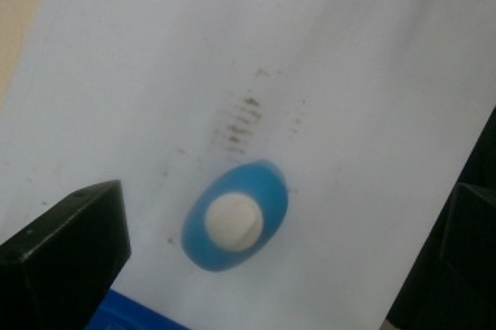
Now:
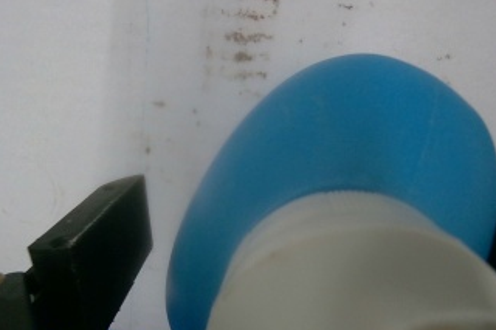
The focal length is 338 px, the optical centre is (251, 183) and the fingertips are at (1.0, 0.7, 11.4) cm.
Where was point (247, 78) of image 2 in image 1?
[233, 151]
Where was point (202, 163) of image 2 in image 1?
[195, 190]
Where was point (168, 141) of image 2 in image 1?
[179, 172]
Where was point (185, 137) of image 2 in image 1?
[189, 172]
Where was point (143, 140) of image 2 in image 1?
[164, 167]
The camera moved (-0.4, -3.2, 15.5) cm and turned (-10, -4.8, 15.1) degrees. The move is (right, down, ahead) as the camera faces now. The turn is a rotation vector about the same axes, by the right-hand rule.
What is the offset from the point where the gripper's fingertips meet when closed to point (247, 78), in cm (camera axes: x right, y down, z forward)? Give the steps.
In image 1: (233, 151)
Lens distortion: small
Corrected for the turn = (233, 151) rotated by (10, 4.8, -15.1) degrees = (245, 93)
Disparity in y = 93 - 78 = 15 px
Pixels from centre = 93 - 183 = -90 px
Depth = (focal length * move down - pixels from centre * move ahead) / disparity = (338 * (-3.2) - (-90) * 15.5) / 15 = (-1081.6 - (-1395)) / 15 = 313.4 / 15 = 20.9 cm
Right of the camera = (x - centre x) * depth / focal length = (247 - 251) * 20.9 / 338 = -0.2 cm
Down from the camera = (y - centre y) * depth / focal length = (78 - 183) * 20.9 / 338 = -6.5 cm
From the fingertips = (right, down, depth) - fingertips = (-0.2, -6.5, 20.9) - (1.0, 0.7, 11.4) = (-1.2, -7.2, 9.5) cm
Between the fingers? no
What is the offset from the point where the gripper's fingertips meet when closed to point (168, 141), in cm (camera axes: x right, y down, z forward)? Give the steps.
In image 1: (179, 172)
Lens distortion: small
Corrected for the turn = (179, 172) rotated by (10, 4.8, -15.1) degrees = (199, 129)
Disparity in x = 199 - 168 = 31 px
Pixels from centre = 199 - 251 = -52 px
Depth = (focal length * move right - pixels from centre * move ahead) / disparity = (338 * (-0.4) - (-52) * 15.5) / 31 = (-135.2 - (-806)) / 31 = 670.8 / 31 = 21.6 cm
Right of the camera = (x - centre x) * depth / focal length = (168 - 251) * 21.6 / 338 = -5.3 cm
Down from the camera = (y - centre y) * depth / focal length = (141 - 183) * 21.6 / 338 = -2.7 cm
From the fingertips = (right, down, depth) - fingertips = (-5.3, -2.7, 21.6) - (1.0, 0.7, 11.4) = (-6.3, -3.4, 10.2) cm
Between the fingers? no
